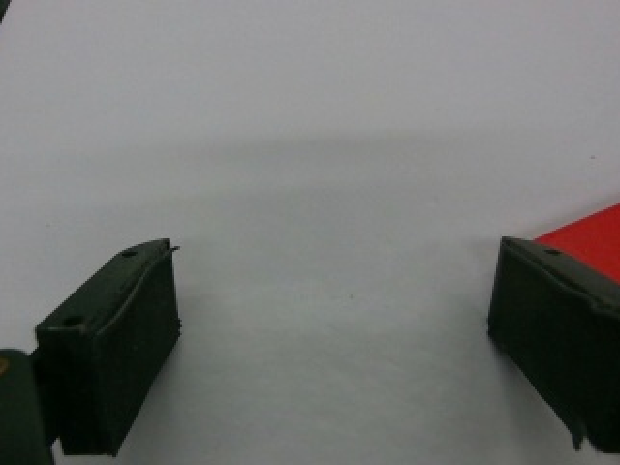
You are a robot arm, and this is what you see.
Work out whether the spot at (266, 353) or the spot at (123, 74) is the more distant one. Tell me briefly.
The spot at (123, 74) is more distant.
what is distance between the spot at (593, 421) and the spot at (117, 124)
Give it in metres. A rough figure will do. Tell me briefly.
Best guess: 0.14 metres.
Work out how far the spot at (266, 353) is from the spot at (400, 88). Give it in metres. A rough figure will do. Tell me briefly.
roughly 0.10 metres
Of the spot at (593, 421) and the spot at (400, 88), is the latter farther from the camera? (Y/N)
Y.
